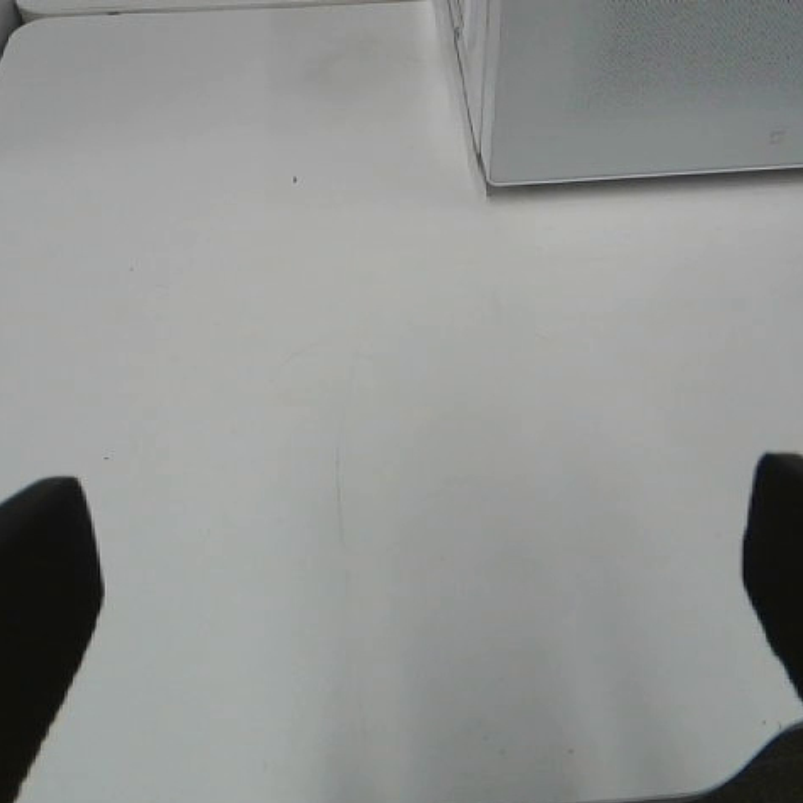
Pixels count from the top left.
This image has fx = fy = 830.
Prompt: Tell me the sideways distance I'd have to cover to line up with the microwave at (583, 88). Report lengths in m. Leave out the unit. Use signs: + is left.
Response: -0.096

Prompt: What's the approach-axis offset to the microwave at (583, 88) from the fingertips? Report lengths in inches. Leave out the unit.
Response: 15.6

